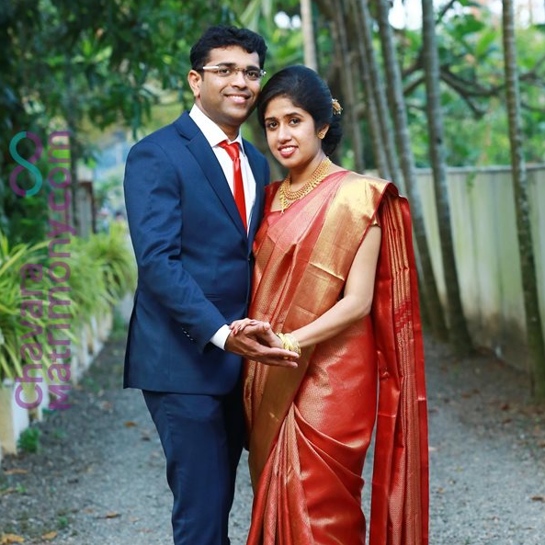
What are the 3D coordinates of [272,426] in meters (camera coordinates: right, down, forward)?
(0.00, 0.49, 3.38)

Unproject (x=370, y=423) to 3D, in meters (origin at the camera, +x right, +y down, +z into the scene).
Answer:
(0.32, 0.49, 3.45)

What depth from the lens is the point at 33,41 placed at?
9789 millimetres

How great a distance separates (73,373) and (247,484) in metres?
3.18

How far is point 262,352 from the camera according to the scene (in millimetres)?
3130

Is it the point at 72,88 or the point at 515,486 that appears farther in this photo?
the point at 72,88

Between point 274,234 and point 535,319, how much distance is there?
3.96m

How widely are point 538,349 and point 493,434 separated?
66cm

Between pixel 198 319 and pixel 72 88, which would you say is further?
pixel 72 88

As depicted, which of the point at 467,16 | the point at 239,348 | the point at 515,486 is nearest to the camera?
the point at 239,348

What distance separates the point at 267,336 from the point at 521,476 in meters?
3.04

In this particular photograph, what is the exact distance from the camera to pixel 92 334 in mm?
9827

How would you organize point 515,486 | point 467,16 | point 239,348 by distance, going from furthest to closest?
point 467,16
point 515,486
point 239,348

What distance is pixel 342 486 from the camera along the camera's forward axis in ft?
11.0

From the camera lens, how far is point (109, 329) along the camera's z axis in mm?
11897

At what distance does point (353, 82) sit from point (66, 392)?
4978 mm

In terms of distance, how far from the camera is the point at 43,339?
6770 millimetres

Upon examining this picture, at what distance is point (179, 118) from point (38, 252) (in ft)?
18.1

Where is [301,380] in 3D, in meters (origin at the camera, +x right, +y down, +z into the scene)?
(0.09, 0.34, 3.37)

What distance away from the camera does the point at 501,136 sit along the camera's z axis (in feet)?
55.1

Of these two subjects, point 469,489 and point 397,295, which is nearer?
point 397,295

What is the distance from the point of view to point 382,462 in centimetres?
352

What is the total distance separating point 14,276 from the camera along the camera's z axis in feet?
22.7
